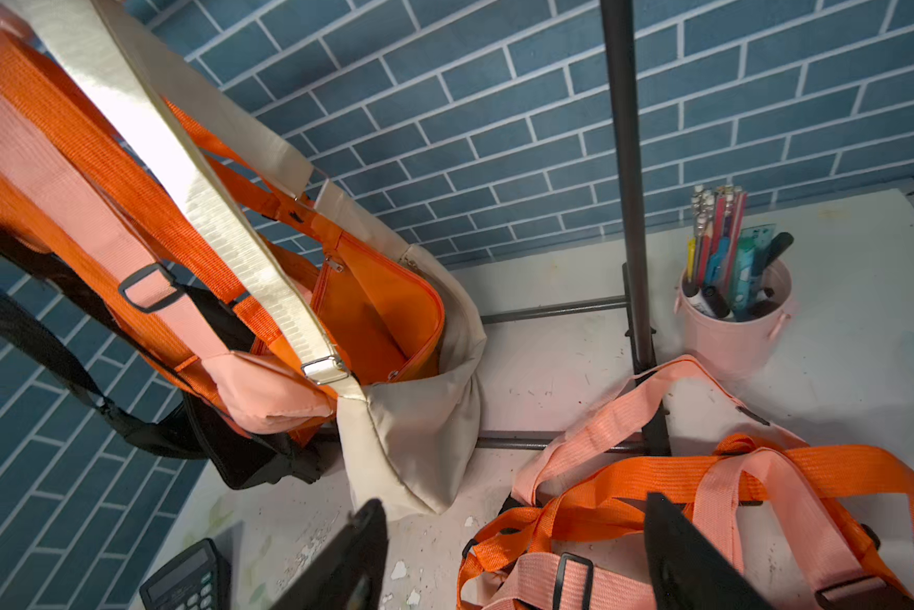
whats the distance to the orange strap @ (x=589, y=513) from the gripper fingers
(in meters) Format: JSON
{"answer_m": 0.308}

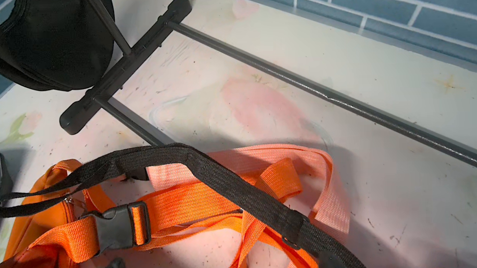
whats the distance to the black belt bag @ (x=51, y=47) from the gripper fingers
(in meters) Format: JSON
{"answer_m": 0.401}

